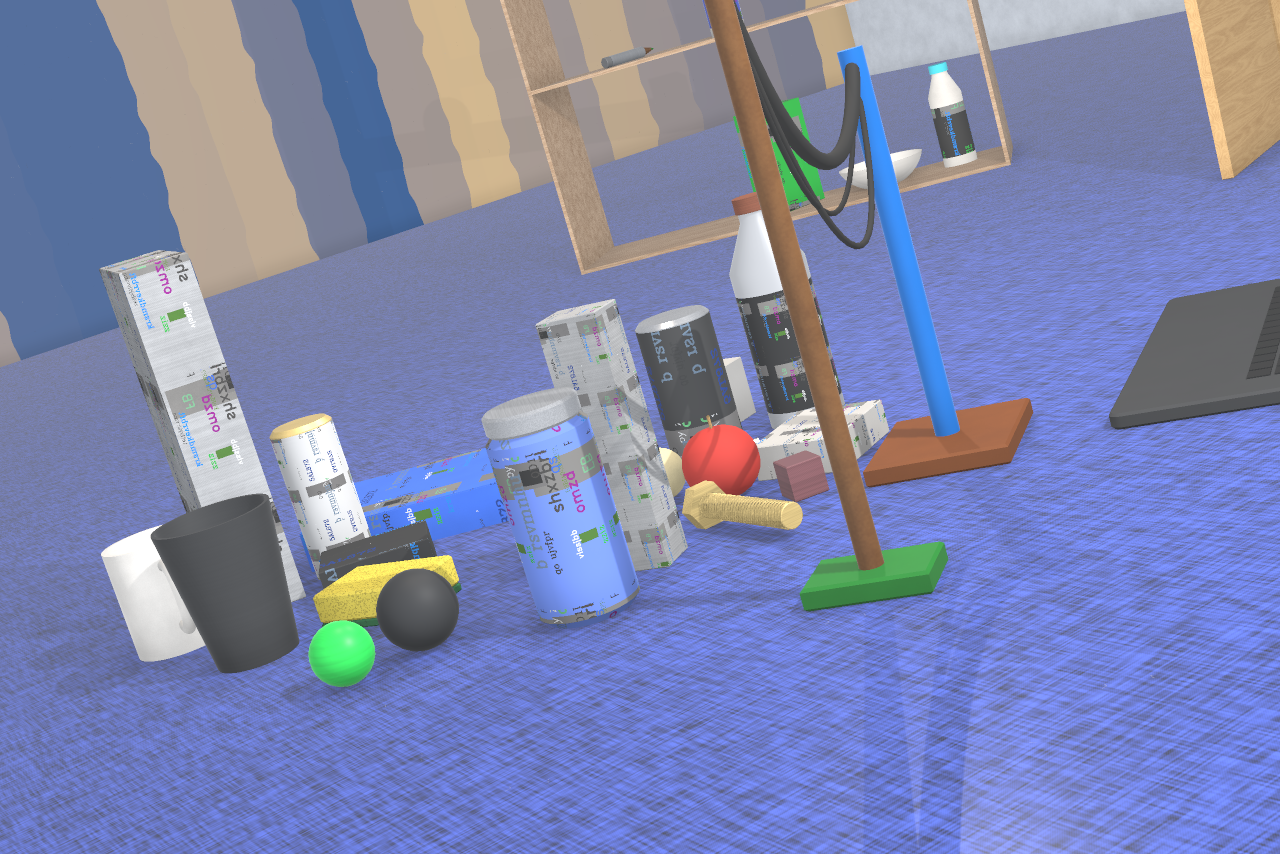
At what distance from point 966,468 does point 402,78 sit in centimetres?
402.0

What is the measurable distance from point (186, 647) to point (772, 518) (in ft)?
1.601

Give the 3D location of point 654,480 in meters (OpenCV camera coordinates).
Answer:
(0.010, 0.038, 1.244)

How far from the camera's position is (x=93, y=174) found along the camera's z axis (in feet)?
15.122

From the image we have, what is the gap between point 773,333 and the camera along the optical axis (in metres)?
1.503

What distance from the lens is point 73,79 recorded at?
4573 mm

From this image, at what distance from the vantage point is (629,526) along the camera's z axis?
124.5cm

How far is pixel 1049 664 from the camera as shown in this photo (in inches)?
35.43

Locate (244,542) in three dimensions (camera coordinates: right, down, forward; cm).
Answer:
(-28.5, 8.3, 127.1)

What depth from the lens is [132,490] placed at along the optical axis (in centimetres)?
217.7

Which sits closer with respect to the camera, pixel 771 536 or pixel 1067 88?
pixel 771 536

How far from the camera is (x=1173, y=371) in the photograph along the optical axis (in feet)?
4.311

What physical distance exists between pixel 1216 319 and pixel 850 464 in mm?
512

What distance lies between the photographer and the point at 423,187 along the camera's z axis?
5.086 m

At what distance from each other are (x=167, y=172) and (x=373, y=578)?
362.8cm

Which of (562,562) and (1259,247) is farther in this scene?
(1259,247)

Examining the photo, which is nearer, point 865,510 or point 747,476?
point 865,510

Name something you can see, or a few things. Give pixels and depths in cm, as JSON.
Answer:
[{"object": "jar", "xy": [560, 508], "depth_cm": 114.7}, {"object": "block", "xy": [801, 476], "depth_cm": 130.6}]
